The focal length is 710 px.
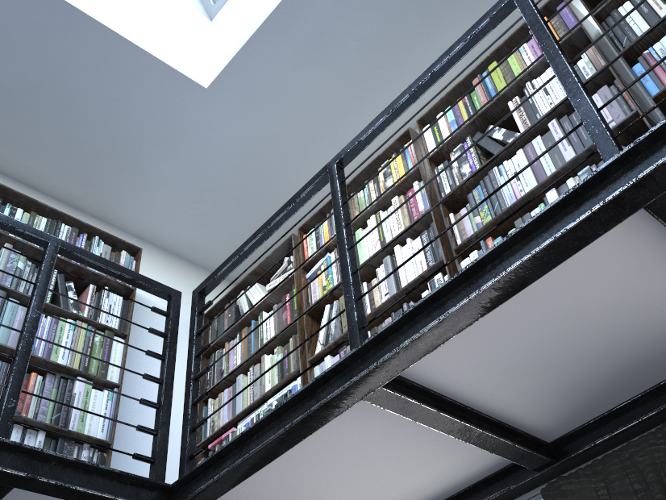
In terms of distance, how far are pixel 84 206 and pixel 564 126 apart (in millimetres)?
2731

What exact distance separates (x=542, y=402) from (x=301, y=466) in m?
0.79

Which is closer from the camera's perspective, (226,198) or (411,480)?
(411,480)

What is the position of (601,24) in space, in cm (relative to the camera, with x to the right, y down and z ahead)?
(105, -88, 273)

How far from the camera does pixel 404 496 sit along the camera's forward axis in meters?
2.56

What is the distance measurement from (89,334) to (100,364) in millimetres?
152

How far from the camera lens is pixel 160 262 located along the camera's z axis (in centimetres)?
435

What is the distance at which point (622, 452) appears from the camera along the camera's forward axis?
2137mm

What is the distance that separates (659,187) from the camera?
1.45m

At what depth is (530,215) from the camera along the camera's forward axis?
2.60 m

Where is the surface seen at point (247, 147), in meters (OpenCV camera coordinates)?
(-0.47, -0.56, 3.91)

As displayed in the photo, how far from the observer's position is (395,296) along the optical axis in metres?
2.98

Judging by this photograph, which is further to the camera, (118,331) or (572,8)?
(118,331)

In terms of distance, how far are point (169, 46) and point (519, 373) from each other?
2494 mm

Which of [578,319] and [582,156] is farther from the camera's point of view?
[582,156]

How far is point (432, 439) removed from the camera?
7.48 ft

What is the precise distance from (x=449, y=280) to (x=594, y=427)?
924 millimetres

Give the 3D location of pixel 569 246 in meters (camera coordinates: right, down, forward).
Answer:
(0.52, -0.01, 1.56)

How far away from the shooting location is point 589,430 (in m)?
2.30

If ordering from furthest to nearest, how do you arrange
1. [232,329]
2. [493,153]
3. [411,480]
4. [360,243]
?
[232,329]
[360,243]
[493,153]
[411,480]

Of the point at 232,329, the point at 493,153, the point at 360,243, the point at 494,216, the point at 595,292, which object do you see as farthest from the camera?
the point at 232,329

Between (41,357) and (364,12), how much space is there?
2136 millimetres

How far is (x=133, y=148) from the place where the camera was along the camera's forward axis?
12.6 ft
